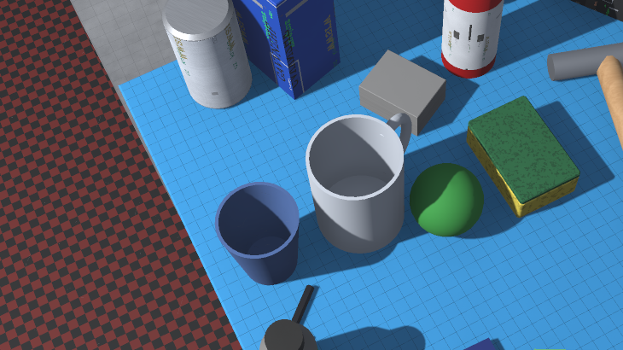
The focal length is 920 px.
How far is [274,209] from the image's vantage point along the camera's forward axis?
821mm

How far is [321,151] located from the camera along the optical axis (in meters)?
0.812

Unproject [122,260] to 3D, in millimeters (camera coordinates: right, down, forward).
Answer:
(-344, 156, 1692)

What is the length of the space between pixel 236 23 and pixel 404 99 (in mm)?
174

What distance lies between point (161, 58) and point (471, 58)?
0.585m

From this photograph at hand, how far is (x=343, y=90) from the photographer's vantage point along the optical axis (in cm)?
93.5

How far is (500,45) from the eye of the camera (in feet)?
3.095

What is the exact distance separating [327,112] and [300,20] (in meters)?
0.113

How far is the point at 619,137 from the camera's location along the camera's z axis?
2.843ft

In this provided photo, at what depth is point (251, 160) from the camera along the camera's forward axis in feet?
2.974

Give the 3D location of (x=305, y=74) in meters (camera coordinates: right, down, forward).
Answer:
(-0.006, -0.099, 0.916)

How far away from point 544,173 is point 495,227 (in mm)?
67

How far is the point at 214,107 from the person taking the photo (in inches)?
36.72

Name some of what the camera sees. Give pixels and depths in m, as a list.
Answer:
- sponge (521, 156): 0.840 m
- mug (356, 172): 0.876 m
- block (402, 90): 0.887 m

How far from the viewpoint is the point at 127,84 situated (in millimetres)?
963
